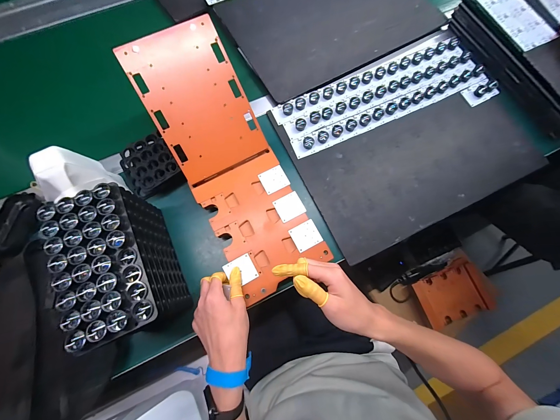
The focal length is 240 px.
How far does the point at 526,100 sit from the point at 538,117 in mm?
45

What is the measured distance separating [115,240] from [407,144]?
543mm

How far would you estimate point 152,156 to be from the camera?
44.4cm

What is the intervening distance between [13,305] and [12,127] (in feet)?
2.192

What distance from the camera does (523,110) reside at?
530 mm

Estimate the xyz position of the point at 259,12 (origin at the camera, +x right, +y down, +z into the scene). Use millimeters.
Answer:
(-48, -472, 570)

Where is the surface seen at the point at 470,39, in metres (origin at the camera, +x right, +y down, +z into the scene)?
(0.442, -0.397, 0.554)

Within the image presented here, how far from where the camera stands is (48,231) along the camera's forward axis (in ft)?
0.977

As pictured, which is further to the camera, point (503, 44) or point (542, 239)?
point (542, 239)

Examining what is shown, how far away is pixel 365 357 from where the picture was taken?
498 millimetres

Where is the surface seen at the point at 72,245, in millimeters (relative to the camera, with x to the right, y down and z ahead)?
(-258, 44, 296)

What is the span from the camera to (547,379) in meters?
1.032

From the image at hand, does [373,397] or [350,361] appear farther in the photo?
[350,361]

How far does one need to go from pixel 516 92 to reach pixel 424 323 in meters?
0.765

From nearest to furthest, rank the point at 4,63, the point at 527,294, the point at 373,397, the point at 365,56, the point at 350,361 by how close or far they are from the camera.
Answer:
the point at 373,397, the point at 350,361, the point at 365,56, the point at 4,63, the point at 527,294

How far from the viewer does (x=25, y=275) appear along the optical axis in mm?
391

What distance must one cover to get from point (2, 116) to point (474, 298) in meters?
1.647

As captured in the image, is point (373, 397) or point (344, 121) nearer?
point (373, 397)

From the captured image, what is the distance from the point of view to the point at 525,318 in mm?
1100

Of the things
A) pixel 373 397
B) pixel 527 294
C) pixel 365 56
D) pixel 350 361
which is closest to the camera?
pixel 373 397

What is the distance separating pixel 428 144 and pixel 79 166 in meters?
0.650

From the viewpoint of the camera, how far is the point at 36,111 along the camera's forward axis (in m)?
0.763

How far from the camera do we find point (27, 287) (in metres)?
0.388
